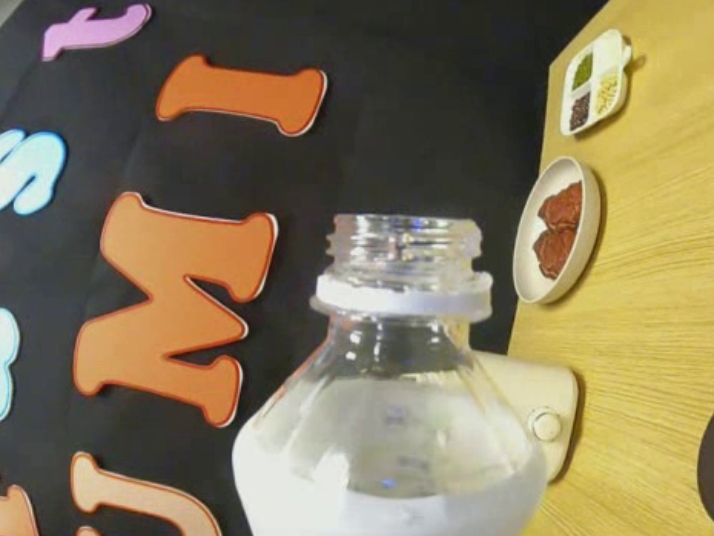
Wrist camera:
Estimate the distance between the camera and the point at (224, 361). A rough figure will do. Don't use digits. sixty-nine centimetres
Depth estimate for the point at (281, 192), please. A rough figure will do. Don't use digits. seventy-five centimetres
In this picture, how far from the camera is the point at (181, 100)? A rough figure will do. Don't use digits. seventy-nine centimetres
